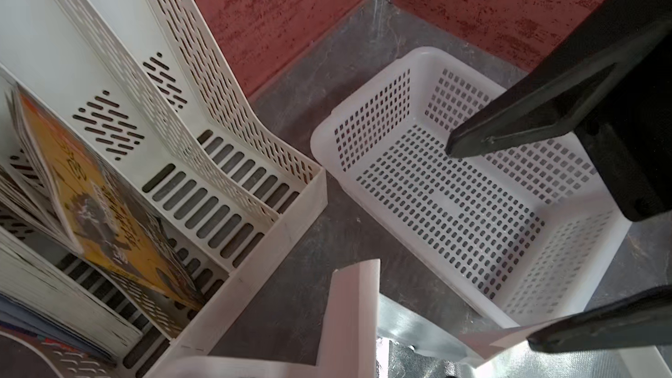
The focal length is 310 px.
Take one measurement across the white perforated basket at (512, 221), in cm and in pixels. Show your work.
Real size ≈ 35.4 cm
Edge pixels: (369, 81), (595, 286)
Apparent size = √((595 − 369)² + (286 − 81)²) = 305 px
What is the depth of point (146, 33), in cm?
37.2
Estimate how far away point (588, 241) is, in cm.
36.4
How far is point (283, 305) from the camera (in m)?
0.403
